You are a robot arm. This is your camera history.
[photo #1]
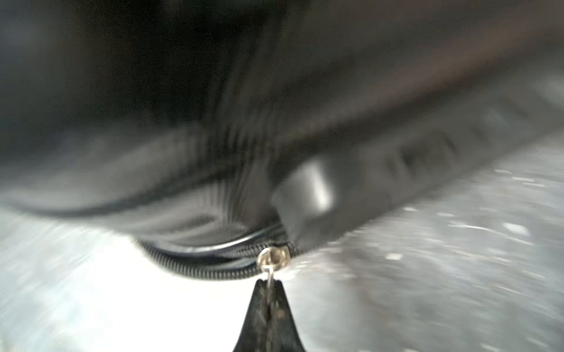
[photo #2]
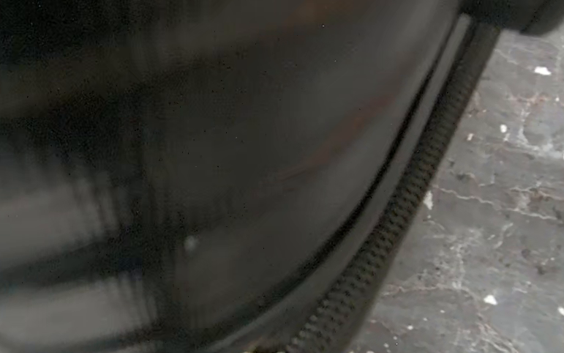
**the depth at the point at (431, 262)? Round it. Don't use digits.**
twenty centimetres

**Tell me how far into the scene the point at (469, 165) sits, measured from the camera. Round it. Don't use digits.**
twenty-two centimetres

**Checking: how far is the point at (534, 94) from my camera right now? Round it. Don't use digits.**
twenty-four centimetres

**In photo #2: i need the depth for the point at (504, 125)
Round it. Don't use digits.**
twenty-three centimetres

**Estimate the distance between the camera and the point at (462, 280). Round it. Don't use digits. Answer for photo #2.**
twenty centimetres

